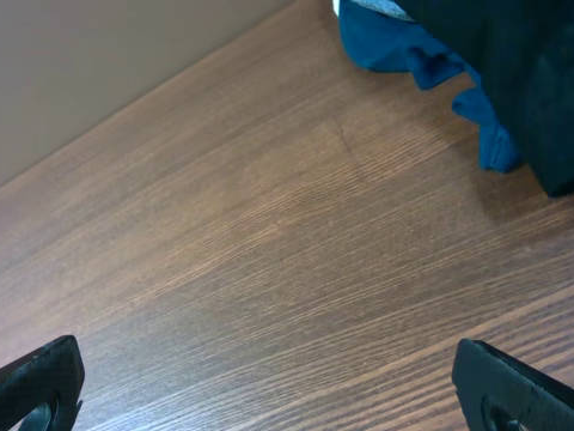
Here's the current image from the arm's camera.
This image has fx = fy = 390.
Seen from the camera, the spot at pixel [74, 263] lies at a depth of 39.1 cm.
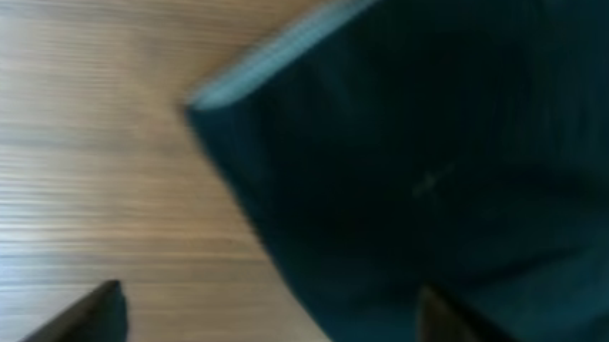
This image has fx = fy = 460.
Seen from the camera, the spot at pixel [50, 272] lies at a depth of 20.5 cm.
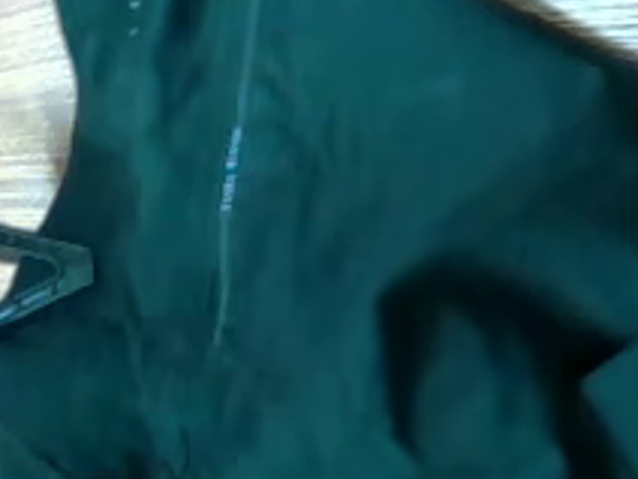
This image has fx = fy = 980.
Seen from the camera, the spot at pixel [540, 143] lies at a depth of 25.7 cm.
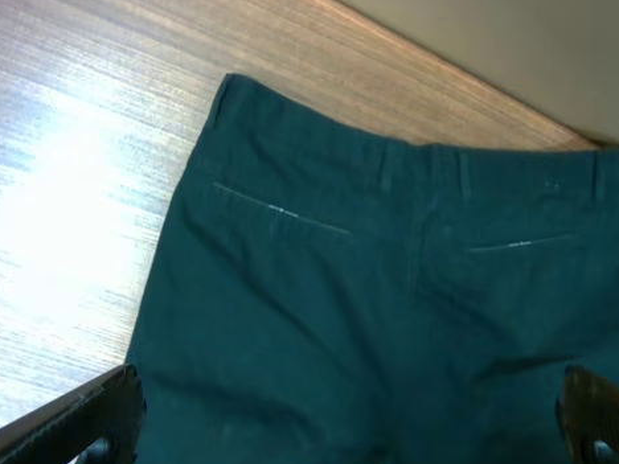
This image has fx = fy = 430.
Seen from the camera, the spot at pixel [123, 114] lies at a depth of 38.6 cm.
